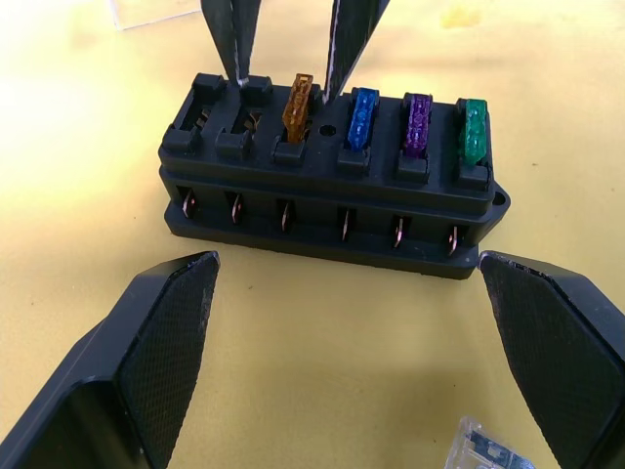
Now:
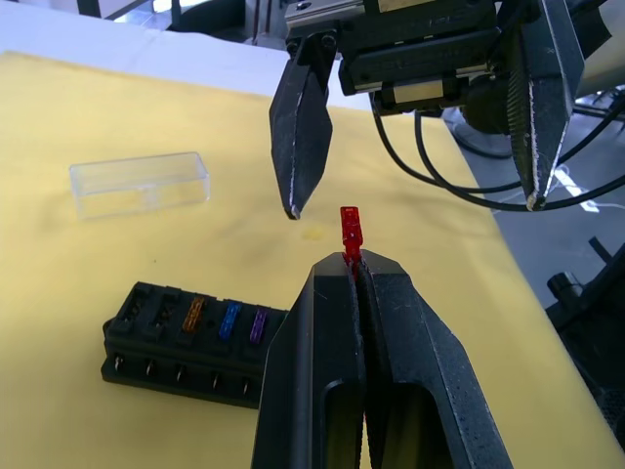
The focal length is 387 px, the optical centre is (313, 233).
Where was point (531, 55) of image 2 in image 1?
moved
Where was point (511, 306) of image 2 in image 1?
out of view
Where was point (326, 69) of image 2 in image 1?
out of view
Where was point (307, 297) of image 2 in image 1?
on the gripper
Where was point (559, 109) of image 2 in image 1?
moved
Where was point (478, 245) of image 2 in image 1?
out of view
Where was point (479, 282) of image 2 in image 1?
out of view
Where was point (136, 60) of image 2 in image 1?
out of view
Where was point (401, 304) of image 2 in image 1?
on the gripper
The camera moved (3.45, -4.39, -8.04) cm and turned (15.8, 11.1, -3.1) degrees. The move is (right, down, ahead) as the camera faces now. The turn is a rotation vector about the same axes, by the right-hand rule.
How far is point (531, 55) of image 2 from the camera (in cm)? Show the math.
Match in image 1: it moved, so can't triangulate
Depth ≈ 10.8 cm
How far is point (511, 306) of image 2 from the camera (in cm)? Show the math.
Match in image 1: out of view, so can't triangulate
Depth ≈ 26.8 cm
